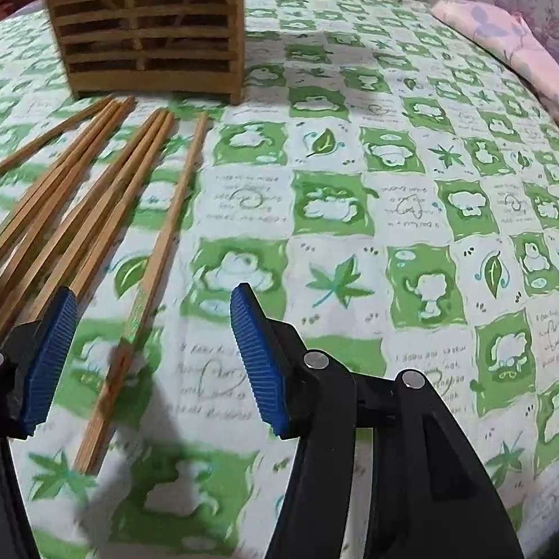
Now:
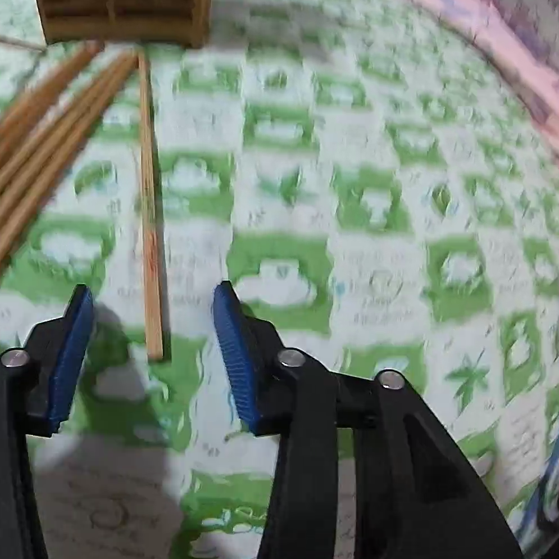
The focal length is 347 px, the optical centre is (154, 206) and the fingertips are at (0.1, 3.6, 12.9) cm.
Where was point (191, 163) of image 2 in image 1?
[241, 259]
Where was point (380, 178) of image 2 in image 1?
[434, 261]
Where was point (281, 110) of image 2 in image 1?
[332, 180]
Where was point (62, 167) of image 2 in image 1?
[99, 261]
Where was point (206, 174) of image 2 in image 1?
[257, 272]
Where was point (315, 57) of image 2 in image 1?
[360, 106]
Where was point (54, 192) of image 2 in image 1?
[93, 293]
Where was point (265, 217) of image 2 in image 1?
[319, 322]
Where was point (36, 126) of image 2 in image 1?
[68, 205]
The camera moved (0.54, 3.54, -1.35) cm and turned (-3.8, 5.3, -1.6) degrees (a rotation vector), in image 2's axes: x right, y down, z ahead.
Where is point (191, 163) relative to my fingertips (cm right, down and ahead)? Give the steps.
Same point in image 1: (241, 259)
Lens distortion: small
With the camera's turn undone = (241, 259) rotated by (3.8, -5.3, 1.6) degrees = (206, 237)
Parallax in y = 237 − 163 = 74 px
Pixels from centre = 237 − 206 = 31 px
Depth = (focal length × move down − pixels from centre × move ahead) / parallax = (347 × 3.54 − 31 × (-1.35)) / 74 = (1228.38 − (-41.85)) / 74 = 1270.23 / 74 = 17.2 cm
Right of the camera = (x − centre x) × depth / focal length = (191 − 154) × 17.2 / 347 = 1.8 cm
Down from the camera = (y − centre y) × depth / focal length = (163 − 206) × 17.2 / 347 = -2.1 cm
From the fingertips = (right, down, depth) − fingertips = (1.8, -2.1, 17.2) − (0.1, 3.6, 12.9) = (1.7, -5.7, 4.3) cm
Between the fingers? no
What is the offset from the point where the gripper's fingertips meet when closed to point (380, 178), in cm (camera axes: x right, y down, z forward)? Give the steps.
Same point in image 1: (434, 261)
Lens distortion: too large to triangulate
Depth by eye ≈ 15.5 cm
Right of the camera ≈ 12.0 cm
Down from the camera ≈ -1.4 cm
From the fingertips = (right, down, depth) − fingertips = (12.0, -1.4, 15.5) − (0.1, 3.6, 12.9) = (11.9, -5.0, 2.6) cm
Between the fingers? no
